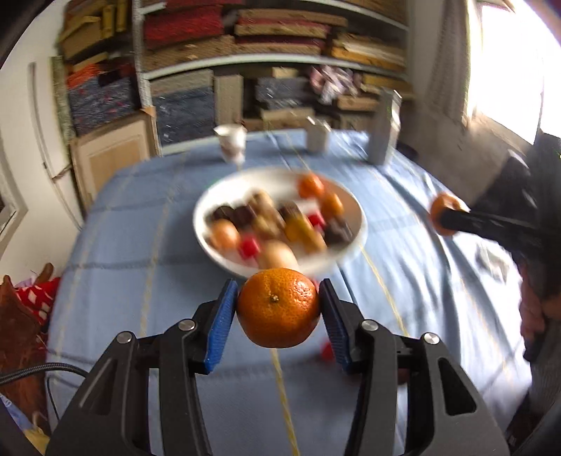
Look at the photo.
- Give me the range from the camera to the mandarin near x=278, y=309. I need it in meters. Format: JSON
- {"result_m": 0.097}
- What depth would a depth sensor at the camera report for the small red fruit near x=325, y=350 (meters)? Format: JSON
- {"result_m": 0.183}
- Quick one: depth of the spot at x=443, y=175 (meters)? Format: JSON
- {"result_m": 1.228}
- Let me check the distance from the mandarin near x=278, y=309 to the small red fruit near x=325, y=350. I need it in meters. Format: JSON
- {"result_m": 0.126}
- If I drew a straight line from the spot at x=423, y=243 to the spot at x=260, y=290, how long would it be (meters)? Format: JSON
- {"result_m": 0.337}
- How far away from the viewer does the spot at x=215, y=104 sit (meters)? Format: JSON
- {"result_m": 1.128}
- From this vantage point, how far off is the spot at x=251, y=399 (meters)? Format: JSON
- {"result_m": 0.163}
- Next, the distance between the spot at x=278, y=257 and the spot at x=320, y=357. I need it in meters. Format: JSON
- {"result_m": 0.121}
